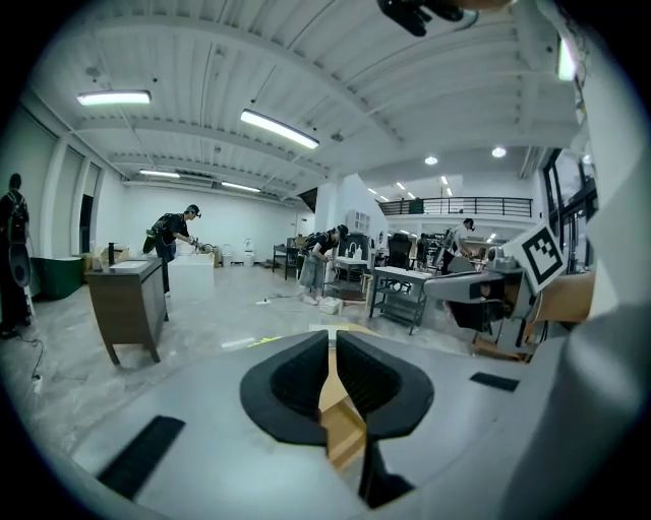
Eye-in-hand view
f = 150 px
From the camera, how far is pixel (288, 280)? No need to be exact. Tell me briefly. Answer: Looks like 387 centimetres.
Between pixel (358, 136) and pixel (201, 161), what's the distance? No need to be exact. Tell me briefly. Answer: Somewhere around 391 centimetres.
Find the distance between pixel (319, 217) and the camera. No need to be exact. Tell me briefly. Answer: Approximately 400 centimetres.
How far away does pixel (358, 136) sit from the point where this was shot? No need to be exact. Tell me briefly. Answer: Around 217 centimetres.
